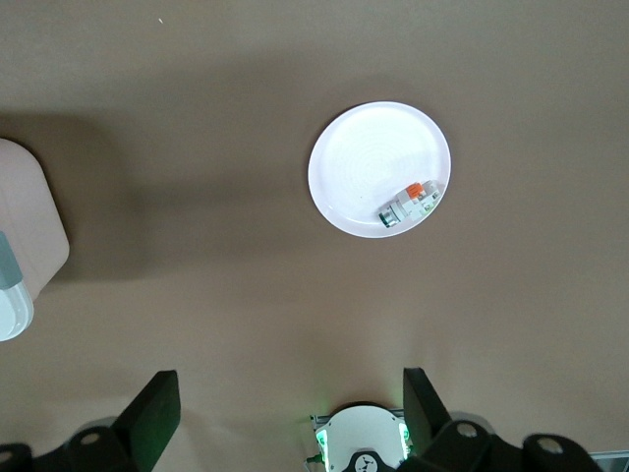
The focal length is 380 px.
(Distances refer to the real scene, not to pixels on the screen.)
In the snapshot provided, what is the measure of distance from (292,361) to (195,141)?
40.9 cm

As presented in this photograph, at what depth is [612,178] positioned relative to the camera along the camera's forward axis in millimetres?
516

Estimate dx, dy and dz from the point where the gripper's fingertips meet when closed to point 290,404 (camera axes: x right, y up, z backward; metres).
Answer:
(-0.040, -0.263, -0.568)

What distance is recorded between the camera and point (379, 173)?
1.671ft

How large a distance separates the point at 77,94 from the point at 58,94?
23mm

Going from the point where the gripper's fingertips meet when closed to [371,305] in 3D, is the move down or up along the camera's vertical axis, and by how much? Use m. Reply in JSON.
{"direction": "down", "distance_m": 0.050}

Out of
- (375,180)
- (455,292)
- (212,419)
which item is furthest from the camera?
(212,419)

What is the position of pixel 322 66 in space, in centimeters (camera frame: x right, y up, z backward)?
(0.7, 20.3, -44.9)

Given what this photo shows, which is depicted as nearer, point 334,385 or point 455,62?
point 455,62

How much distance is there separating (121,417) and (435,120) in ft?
1.533

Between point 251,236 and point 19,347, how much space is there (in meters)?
0.479

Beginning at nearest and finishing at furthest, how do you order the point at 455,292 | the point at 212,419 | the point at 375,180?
the point at 375,180 → the point at 455,292 → the point at 212,419

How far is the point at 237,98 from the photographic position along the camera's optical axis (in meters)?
0.466

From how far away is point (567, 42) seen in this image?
0.437 metres

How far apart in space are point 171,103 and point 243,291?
0.293 metres

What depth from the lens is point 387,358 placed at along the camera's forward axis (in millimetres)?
676

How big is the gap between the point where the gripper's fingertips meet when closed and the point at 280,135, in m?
0.378

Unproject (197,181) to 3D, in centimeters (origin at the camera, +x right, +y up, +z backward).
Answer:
(-16.3, 7.6, -51.6)

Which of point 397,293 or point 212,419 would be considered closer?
point 397,293

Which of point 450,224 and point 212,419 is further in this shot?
point 212,419

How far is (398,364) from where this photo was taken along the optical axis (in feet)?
2.239

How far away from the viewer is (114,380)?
0.701m

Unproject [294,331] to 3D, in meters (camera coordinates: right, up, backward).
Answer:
(-0.038, -0.160, -0.644)

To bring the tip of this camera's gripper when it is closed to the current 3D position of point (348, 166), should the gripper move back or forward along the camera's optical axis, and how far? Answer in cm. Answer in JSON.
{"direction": "forward", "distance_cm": 33.9}

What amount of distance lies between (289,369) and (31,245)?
0.439m

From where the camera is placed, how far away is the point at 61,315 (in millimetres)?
626

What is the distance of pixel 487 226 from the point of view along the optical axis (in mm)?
551
